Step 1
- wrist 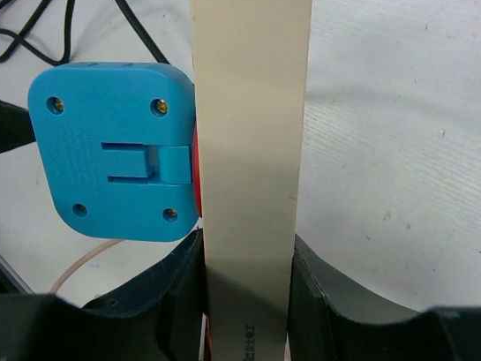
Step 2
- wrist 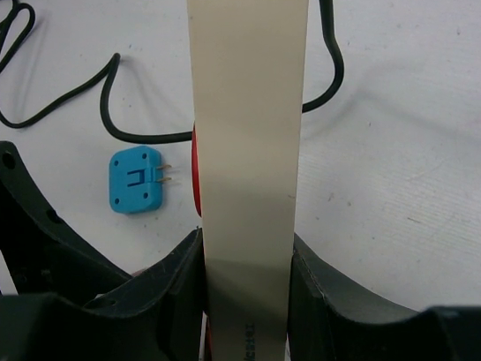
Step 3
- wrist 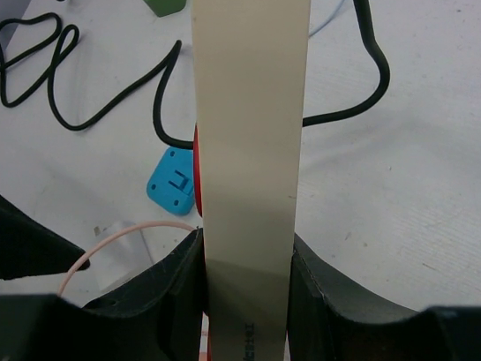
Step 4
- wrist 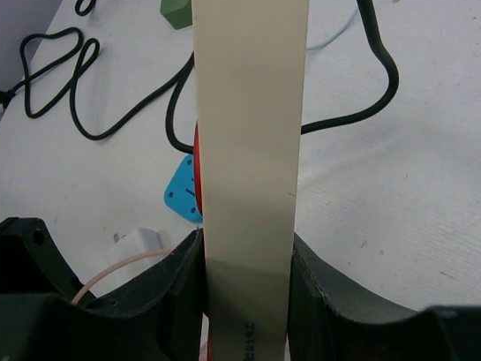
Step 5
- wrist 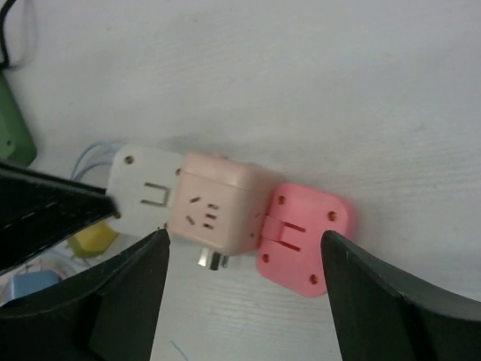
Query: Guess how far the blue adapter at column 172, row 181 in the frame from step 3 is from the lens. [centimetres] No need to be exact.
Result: about 35 cm
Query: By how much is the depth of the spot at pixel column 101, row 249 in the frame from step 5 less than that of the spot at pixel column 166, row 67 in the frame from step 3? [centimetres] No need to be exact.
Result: 10 cm
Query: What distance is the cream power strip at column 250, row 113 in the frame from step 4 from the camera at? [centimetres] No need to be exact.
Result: about 9 cm
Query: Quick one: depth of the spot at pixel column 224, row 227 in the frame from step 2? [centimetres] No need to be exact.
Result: about 10 cm
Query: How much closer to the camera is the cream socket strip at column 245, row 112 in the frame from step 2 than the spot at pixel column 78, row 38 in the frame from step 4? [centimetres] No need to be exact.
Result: 48 cm
